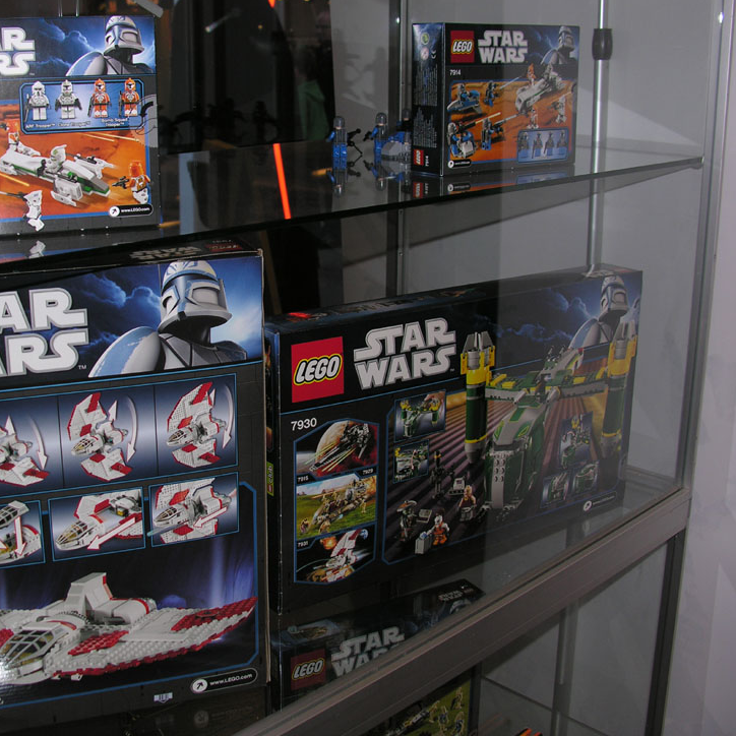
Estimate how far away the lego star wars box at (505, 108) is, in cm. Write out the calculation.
Opposite edges: (411, 98), (577, 98)
Physical span ~ 17.0 cm
Span in the image = 577 - 411 = 166 px
Focal length ~ 1050 px
Distance from the camera = focal length * physical span / span in the image = 1050 * 17.0 / 166 = 107.5 cm
